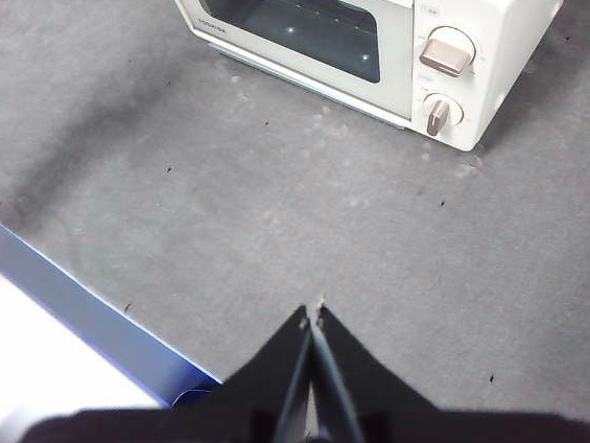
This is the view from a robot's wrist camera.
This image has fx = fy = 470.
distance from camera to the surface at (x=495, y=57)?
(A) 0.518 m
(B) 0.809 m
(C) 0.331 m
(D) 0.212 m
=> (C) 0.331 m
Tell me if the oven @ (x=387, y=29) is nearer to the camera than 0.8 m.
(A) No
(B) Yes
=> (B) Yes
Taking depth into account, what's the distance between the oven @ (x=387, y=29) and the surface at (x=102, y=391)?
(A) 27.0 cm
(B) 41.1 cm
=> (B) 41.1 cm
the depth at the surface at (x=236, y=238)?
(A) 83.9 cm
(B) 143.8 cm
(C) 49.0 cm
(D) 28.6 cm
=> (C) 49.0 cm
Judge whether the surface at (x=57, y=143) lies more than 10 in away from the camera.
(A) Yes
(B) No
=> (A) Yes
